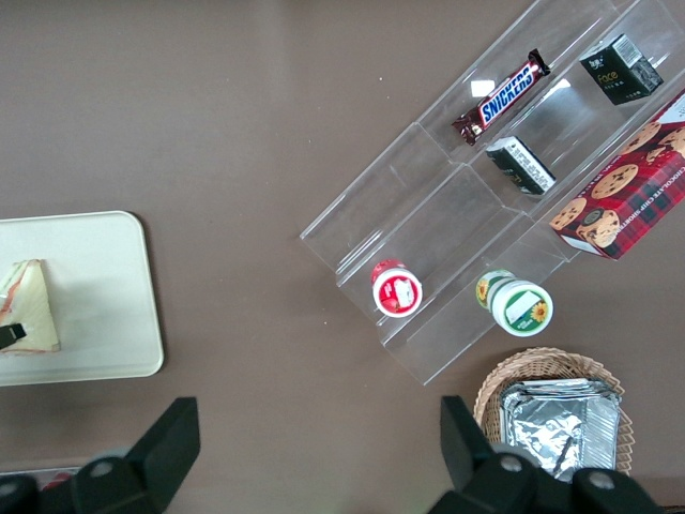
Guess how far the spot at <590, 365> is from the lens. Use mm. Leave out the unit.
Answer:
604
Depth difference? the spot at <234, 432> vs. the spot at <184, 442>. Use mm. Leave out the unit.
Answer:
547
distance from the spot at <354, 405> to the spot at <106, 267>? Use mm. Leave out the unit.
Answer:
428
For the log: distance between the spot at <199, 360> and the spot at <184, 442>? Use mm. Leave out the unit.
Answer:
570
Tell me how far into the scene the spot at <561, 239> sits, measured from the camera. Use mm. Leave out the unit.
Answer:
506
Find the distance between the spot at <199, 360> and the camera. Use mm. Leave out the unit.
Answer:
658
